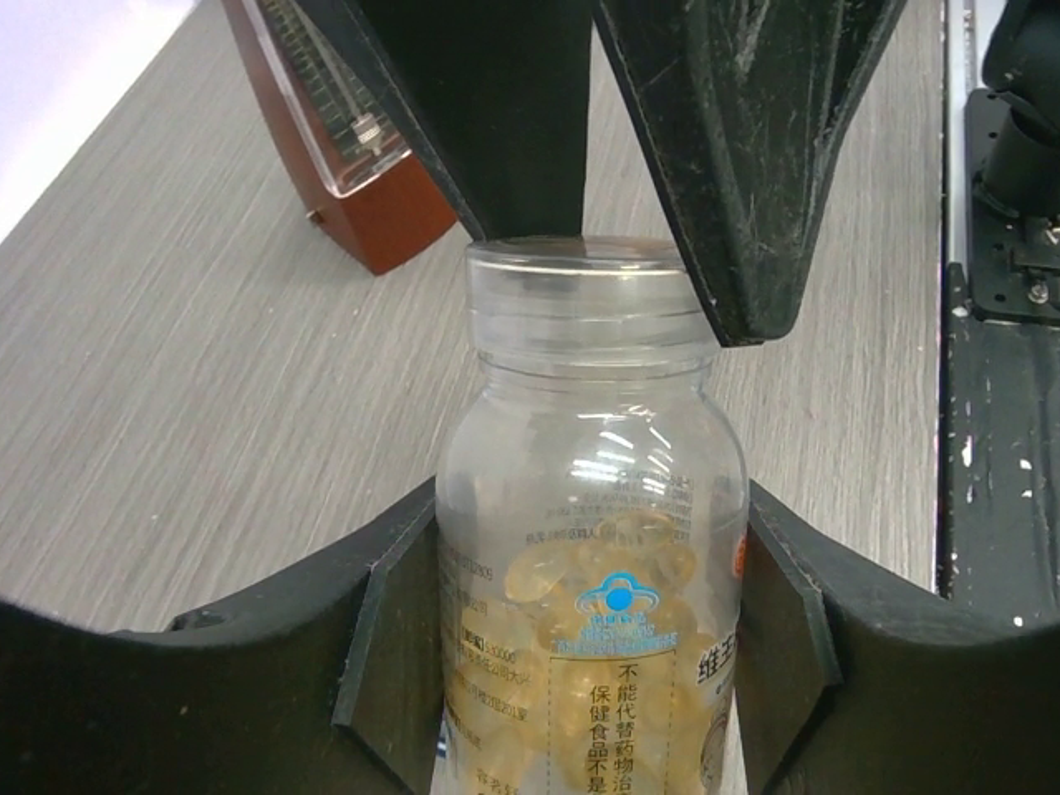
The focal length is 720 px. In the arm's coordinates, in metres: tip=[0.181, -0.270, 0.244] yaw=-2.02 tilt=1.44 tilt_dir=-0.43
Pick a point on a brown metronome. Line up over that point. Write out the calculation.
Brown metronome: pixel (380, 207)
Spot straight below the gripper: (585, 487)
Error right in the picture ≈ -0.169 m
Error up in the picture ≈ 0.294 m
Picture right, in the arm's axes = (cos(yaw), sin(yaw)) = (cos(-2.02), sin(-2.02)) = (-0.434, -0.901)
Picture up, in the arm's axes = (-sin(yaw), cos(yaw)) = (0.901, -0.434)
Move = error right · picture right + error up · picture up = -0.169 · (-0.434, -0.901) + 0.294 · (0.901, -0.434) = (0.338, 0.025) m
Target = tip + move = (0.181, -0.270) + (0.338, 0.025) = (0.519, -0.245) m
Distance to move = √(0.338² + 0.025²) = 0.339 m
Lined up already (within 0.02 m)? 0.339 ≥ 0.02, so no
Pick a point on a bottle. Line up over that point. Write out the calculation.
Bottle: pixel (593, 479)
Spot straight below the gripper: (585, 487)
Error right in the picture ≈ 0.010 m
Error up in the picture ≈ -0.022 m
Picture right, in the arm's axes = (cos(yaw), sin(yaw)) = (cos(-2.02), sin(-2.02)) = (-0.434, -0.901)
Picture up, in the arm's axes = (-sin(yaw), cos(yaw)) = (0.901, -0.434)
Move = error right · picture right + error up · picture up = 0.010 · (-0.434, -0.901) + (-0.022) · (0.901, -0.434) = (-0.024, 0.001) m
Target = tip + move = (0.181, -0.270) + (-0.024, 0.001) = (0.157, -0.269) m
Distance to move = √((-0.024)² + 0.001²) = 0.024 m
Lined up already (within 0.02 m)? 0.024 ≥ 0.02, so no
